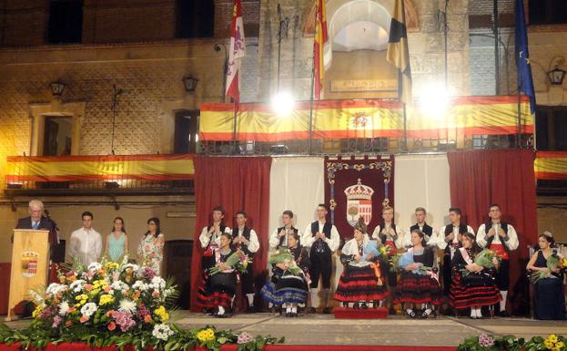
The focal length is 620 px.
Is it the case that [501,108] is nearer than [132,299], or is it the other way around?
[132,299]

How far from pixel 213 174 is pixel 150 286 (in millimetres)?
4846

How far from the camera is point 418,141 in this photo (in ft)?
36.8

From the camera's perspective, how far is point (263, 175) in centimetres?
1116

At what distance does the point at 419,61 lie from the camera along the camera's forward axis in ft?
42.7

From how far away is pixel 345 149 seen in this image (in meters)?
11.8

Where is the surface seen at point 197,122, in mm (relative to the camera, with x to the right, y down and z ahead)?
(-2133, -1316, 15406)

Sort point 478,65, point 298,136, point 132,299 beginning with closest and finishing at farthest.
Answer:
point 132,299 < point 298,136 < point 478,65

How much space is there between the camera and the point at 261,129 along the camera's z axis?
11.4m

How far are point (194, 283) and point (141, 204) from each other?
4531 mm

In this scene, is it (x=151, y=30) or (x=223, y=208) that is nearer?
(x=223, y=208)

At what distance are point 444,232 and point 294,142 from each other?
3.53 metres

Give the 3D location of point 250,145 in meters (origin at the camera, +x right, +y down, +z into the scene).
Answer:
(-0.66, -0.60, 12.43)

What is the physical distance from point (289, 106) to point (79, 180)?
6.13 meters

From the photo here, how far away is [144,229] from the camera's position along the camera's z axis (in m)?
14.8

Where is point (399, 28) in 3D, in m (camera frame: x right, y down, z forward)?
(2.12, -2.69, 11.34)

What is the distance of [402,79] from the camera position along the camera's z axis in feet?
36.8

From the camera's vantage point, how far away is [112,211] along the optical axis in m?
14.9

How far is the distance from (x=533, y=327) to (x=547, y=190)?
605cm

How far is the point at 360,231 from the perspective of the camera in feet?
32.8

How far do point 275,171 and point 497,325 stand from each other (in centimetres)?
476

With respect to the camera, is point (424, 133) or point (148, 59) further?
point (148, 59)

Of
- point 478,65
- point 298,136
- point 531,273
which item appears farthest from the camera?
point 478,65
